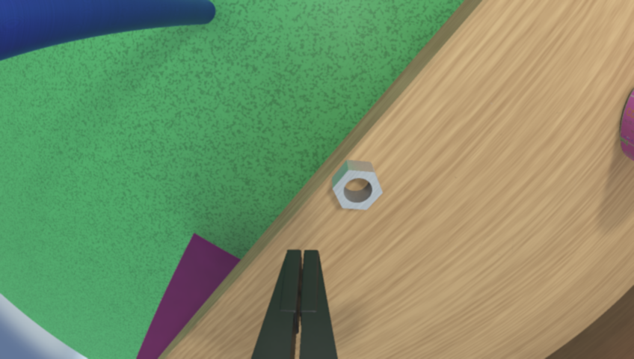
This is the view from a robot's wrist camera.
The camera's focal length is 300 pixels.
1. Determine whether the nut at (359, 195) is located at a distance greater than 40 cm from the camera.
No.
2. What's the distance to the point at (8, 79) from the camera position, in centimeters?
About 91.7 cm.
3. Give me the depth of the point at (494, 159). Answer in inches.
It's roughly 6.9 in from the lens.
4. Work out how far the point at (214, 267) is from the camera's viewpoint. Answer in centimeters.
Maybe 127.9 cm.
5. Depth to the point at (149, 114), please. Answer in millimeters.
Maybe 1056 mm.
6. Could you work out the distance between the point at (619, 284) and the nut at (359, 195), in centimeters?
Close to 47.0 cm.
